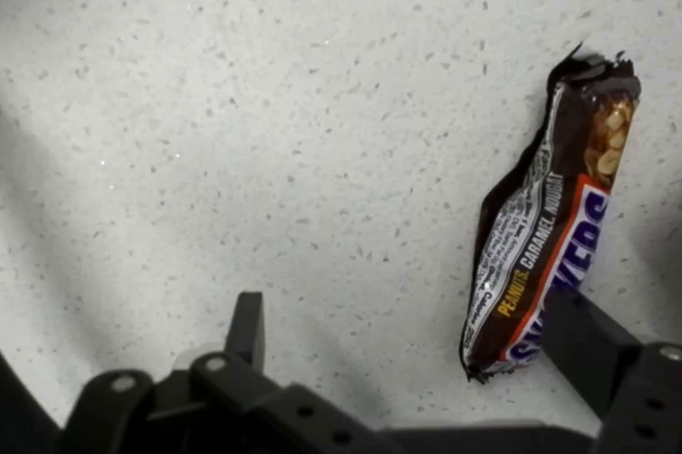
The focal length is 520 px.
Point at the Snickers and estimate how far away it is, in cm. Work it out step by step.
Pixel: (537, 228)
Edge pixels: (496, 374), (589, 54)
Span in pixels = sqrt((589 - 496)^2 + (374 - 54)^2) = 333 px
True span ≈ 11.9 cm
Depth = focal length * true span / span in pixels = 520 * 11.9 / 333 = 18.6 cm
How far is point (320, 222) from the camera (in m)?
0.216
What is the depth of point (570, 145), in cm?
16.3
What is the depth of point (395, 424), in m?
0.254
